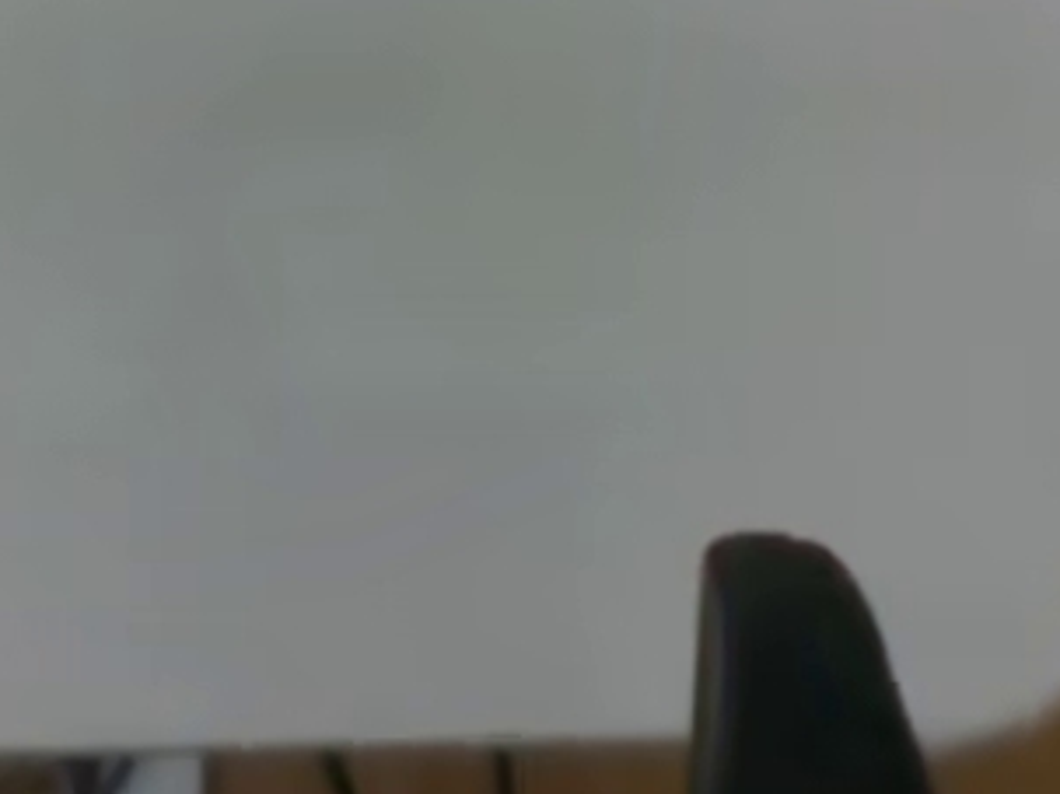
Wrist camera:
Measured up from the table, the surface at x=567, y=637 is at 0 cm.
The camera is 46 cm above the table.
